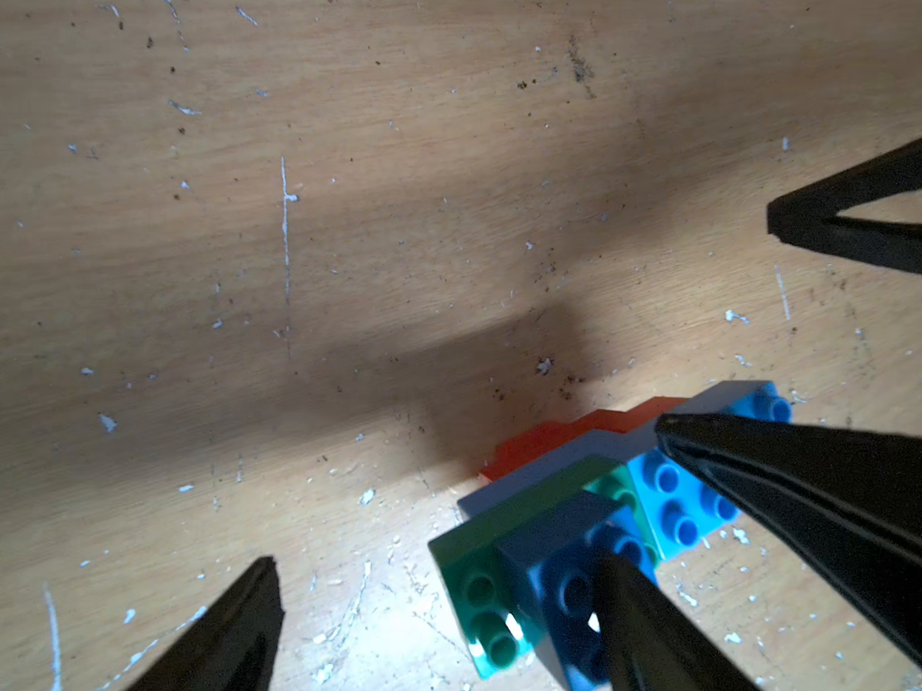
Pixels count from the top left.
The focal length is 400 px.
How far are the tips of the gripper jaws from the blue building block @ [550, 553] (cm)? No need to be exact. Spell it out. three centimetres
